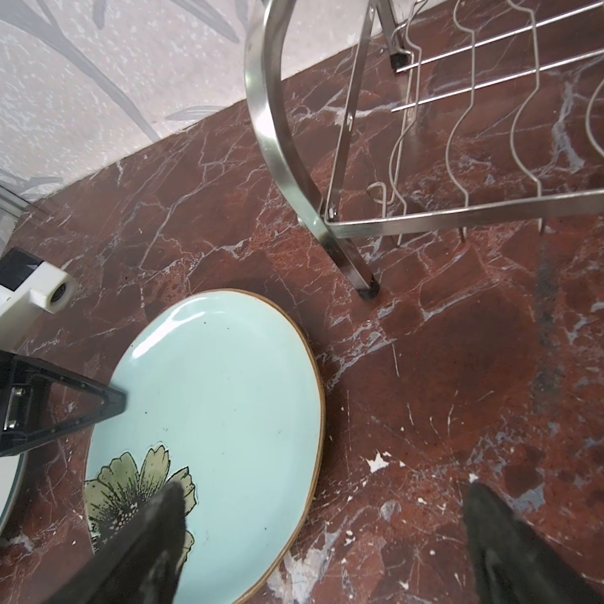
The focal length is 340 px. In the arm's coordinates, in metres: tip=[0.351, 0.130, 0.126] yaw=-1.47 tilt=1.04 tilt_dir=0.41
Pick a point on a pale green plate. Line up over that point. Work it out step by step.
Pale green plate: at (226, 391)
Going straight down, the gripper lands at: (413, 499)
Offset right in the image ≈ -0.130 m
Offset up in the image ≈ 0.068 m
Image right, in the arm's axes = (cos(yaw), sin(yaw)) = (cos(-1.47), sin(-1.47)) = (0.101, -0.995)
Image up, in the arm's axes = (-sin(yaw), cos(yaw)) = (0.995, 0.101)
Move = offset right × image right + offset up × image up = -0.130 × (0.101, -0.995) + 0.068 × (0.995, 0.101) = (0.055, 0.136) m
Goal = tip + move = (0.351, 0.130) + (0.055, 0.136) = (0.406, 0.266) m
Distance to move = √(0.055² + 0.136²) = 0.147 m
Already lined up (within 0.02 m)? 0.147 ≥ 0.02, so no
